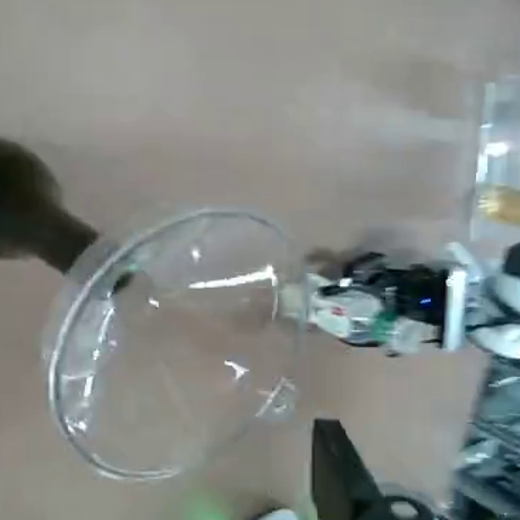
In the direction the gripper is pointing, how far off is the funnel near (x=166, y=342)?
Approx. 60 mm.
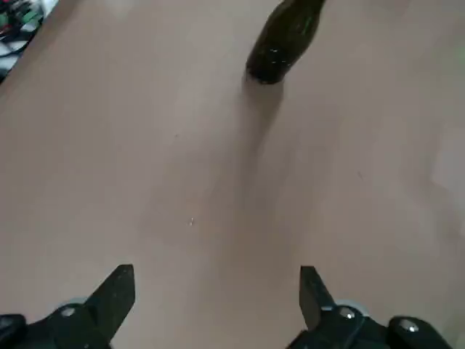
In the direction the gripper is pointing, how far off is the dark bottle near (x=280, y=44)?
Approx. 348 mm.
